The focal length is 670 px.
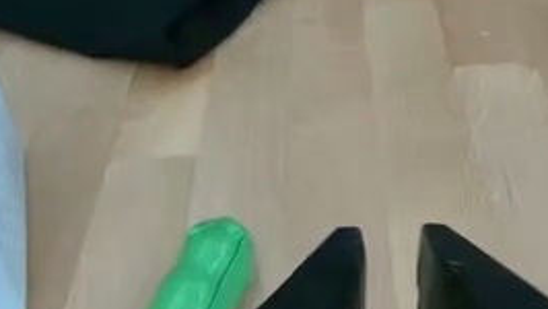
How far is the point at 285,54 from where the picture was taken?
0.402 m

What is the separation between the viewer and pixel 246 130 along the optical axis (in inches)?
14.10

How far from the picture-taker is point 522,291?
0.078 metres

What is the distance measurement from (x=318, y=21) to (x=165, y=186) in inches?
6.18

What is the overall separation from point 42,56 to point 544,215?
315mm

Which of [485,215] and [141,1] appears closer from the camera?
[485,215]

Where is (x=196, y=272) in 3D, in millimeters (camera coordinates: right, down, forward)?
(-29, 45, 260)

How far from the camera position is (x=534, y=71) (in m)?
0.364

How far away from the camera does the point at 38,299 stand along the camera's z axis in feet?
0.970

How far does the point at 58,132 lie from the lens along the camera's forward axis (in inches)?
14.79

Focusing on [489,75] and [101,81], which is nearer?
[489,75]

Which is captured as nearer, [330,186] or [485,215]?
[485,215]

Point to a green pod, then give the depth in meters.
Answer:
(188, 301), 0.252 meters

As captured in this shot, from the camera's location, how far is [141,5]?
42.6 centimetres

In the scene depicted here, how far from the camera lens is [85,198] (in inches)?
13.22

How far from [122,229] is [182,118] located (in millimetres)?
79

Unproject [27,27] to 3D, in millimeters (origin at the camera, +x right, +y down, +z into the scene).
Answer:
(-158, -82, 444)

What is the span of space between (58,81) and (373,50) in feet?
0.621
